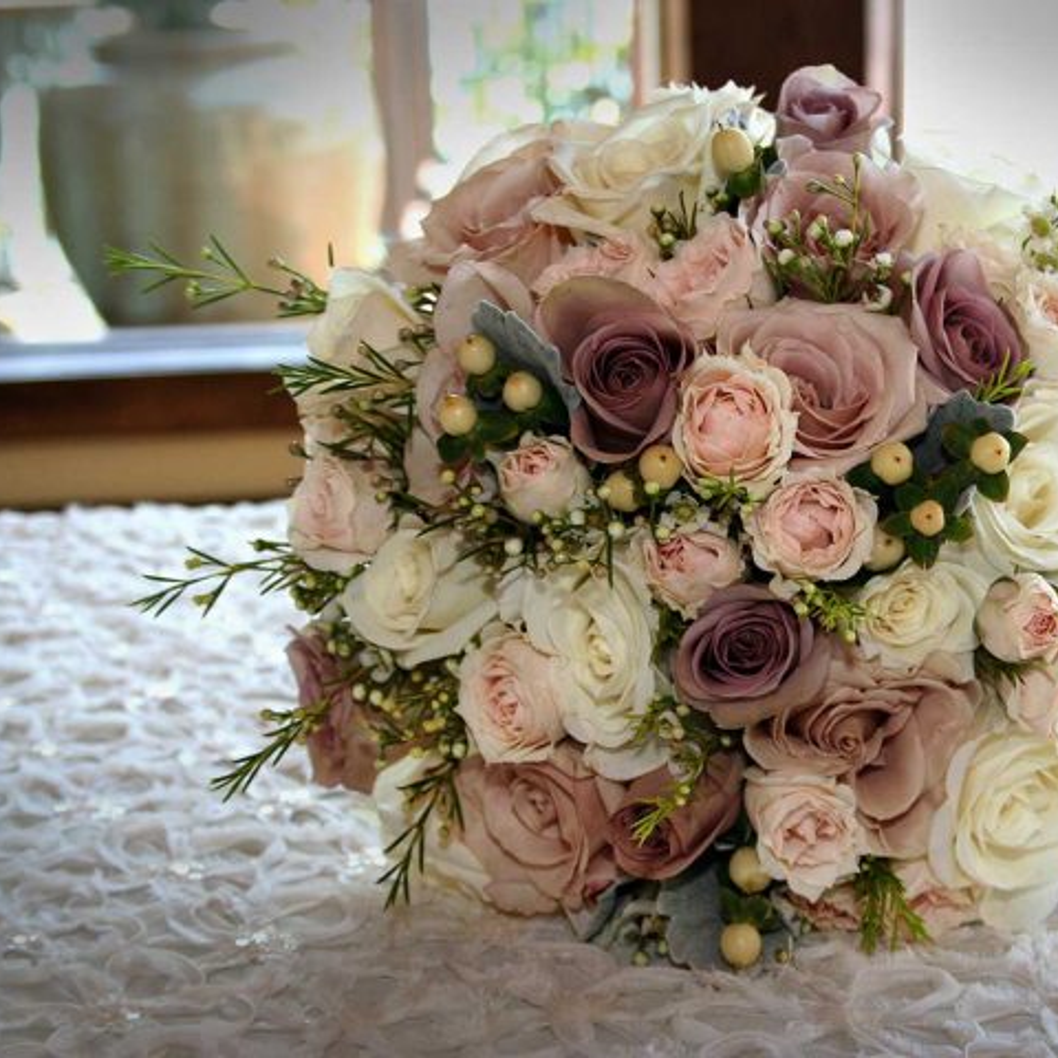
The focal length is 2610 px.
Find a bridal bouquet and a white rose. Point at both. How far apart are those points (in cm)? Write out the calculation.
Bridal bouquet: at (748, 534), depth ≈ 74.3 cm
White rose: at (646, 159), depth ≈ 77.9 cm
Offset across the image ≈ 11.6 cm
Depth offset = 77.9 − 74.3 = 3.6 cm
Distance = √(offset across the image² + depth offset²) = √(11.6² + 3.6²) = 12.1 cm
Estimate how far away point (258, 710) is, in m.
0.949
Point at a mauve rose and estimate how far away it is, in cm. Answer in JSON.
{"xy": [876, 743], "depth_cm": 75.1}
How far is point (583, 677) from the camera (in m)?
0.748
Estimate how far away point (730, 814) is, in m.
0.770
